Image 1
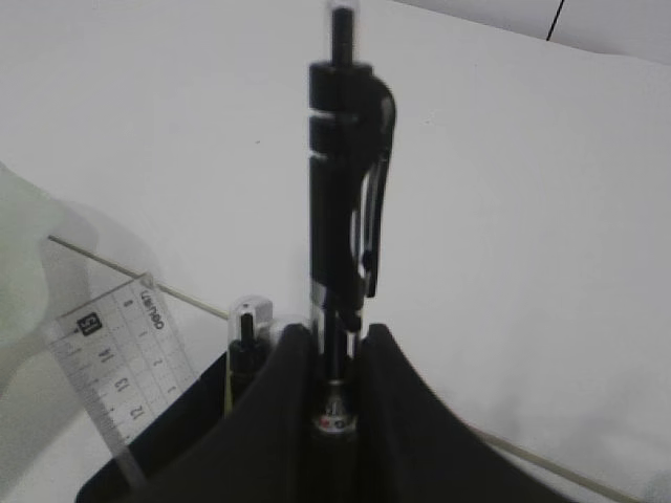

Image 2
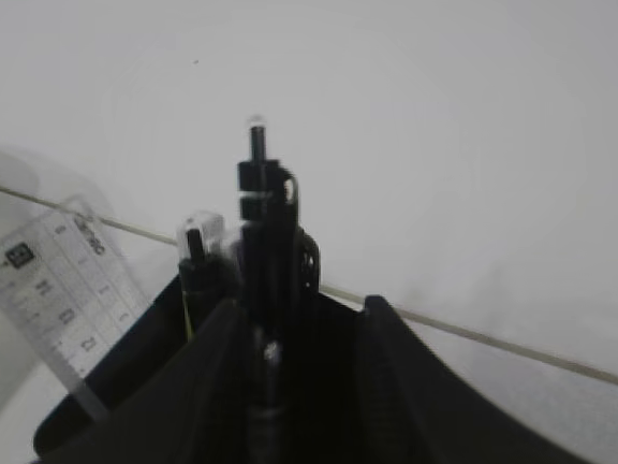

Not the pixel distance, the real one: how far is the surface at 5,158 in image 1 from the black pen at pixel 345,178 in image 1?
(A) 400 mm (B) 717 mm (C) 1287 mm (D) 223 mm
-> (A) 400 mm
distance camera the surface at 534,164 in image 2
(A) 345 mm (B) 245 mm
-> (A) 345 mm
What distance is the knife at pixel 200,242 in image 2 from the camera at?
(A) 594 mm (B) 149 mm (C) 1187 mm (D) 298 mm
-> (B) 149 mm
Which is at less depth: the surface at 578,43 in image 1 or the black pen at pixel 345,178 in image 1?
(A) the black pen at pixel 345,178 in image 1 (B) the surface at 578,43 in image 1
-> (A) the black pen at pixel 345,178 in image 1
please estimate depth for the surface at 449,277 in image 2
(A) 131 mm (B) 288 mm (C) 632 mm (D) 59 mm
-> (B) 288 mm
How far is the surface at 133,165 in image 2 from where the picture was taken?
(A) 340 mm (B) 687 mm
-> (A) 340 mm
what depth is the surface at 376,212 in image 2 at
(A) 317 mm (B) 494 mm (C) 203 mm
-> (A) 317 mm
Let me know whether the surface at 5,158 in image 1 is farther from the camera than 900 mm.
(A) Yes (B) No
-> (B) No
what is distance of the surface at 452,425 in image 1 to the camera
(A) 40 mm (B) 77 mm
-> (B) 77 mm
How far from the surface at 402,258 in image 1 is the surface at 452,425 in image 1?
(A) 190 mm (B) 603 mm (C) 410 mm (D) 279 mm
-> (D) 279 mm
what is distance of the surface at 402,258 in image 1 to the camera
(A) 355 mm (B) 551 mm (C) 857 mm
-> (A) 355 mm
